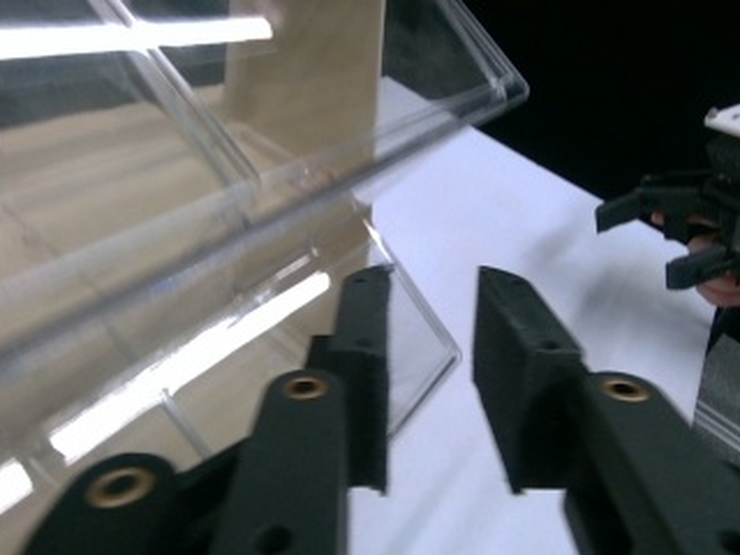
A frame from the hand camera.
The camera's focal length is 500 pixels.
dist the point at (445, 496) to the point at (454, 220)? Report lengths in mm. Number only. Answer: 284
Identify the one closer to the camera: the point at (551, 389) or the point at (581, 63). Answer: point at (551, 389)
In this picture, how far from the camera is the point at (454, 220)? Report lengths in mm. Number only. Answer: 501
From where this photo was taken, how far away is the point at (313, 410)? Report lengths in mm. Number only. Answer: 64
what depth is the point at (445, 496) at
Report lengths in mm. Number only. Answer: 288
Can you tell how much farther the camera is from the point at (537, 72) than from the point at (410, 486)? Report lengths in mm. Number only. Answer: 763
